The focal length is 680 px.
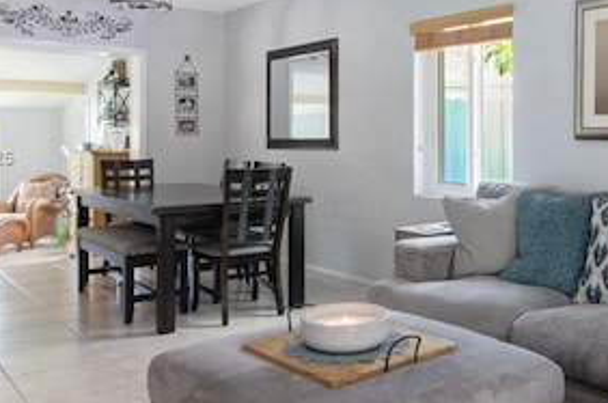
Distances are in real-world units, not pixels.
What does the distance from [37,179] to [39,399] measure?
6038 mm

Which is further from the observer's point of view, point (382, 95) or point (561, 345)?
point (382, 95)

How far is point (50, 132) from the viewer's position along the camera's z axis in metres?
10.2

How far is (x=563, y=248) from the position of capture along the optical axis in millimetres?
3025

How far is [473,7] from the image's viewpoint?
4.10 meters

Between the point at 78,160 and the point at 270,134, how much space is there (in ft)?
8.41

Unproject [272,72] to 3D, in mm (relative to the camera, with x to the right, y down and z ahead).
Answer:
(-261, -1207, 6374)

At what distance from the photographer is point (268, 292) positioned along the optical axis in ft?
17.3

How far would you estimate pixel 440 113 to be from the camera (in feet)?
15.2

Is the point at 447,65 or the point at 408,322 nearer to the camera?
the point at 408,322

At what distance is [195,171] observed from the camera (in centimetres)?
724

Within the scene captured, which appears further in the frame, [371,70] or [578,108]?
[371,70]

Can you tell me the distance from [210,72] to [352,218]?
8.67 feet

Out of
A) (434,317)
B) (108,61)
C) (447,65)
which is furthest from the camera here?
(108,61)

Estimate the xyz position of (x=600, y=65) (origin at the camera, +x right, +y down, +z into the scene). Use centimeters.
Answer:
(155, -71, 331)

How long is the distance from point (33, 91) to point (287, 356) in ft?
27.0

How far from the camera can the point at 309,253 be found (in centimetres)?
602

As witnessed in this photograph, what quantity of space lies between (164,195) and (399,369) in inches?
133

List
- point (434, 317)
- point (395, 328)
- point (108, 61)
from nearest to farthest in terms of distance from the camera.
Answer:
point (395, 328)
point (434, 317)
point (108, 61)

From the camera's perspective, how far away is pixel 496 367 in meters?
1.96

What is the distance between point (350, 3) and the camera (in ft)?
17.2

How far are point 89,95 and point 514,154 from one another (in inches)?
275

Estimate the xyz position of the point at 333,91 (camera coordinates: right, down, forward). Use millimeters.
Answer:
(254, -896, 5497)
